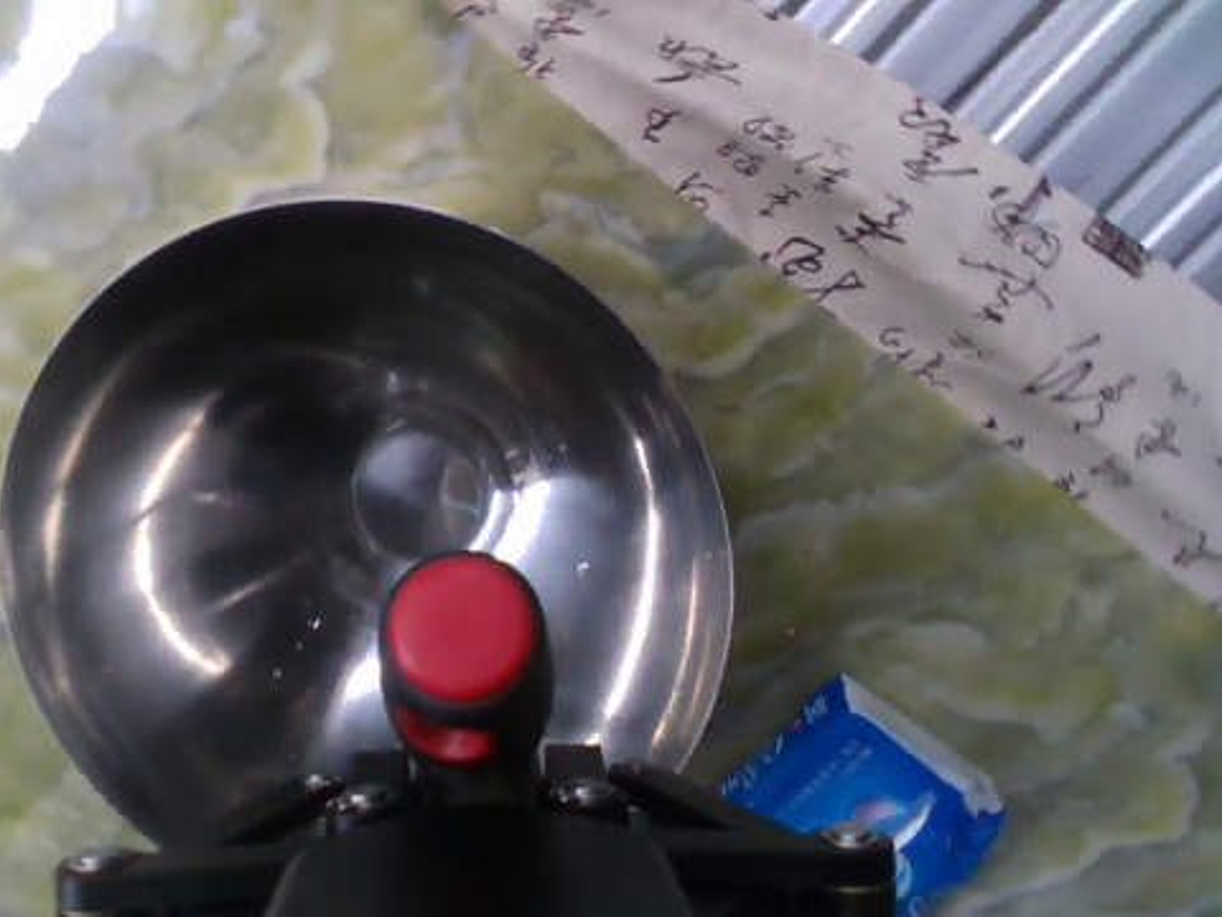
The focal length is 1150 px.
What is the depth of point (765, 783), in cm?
53.6
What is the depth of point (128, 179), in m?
0.537
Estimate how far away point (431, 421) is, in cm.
53.2
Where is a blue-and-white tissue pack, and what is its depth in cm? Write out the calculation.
Position in the image: (854, 767)
Edges: (783, 734), (978, 864)
Span in the image = √((978 - 783)² + (864 - 734)²) = 234 px
True span ≈ 10.5 cm
Distance from the camera = focal length · true span / span in the image = 1150 · 10.5 / 234 = 51.6 cm
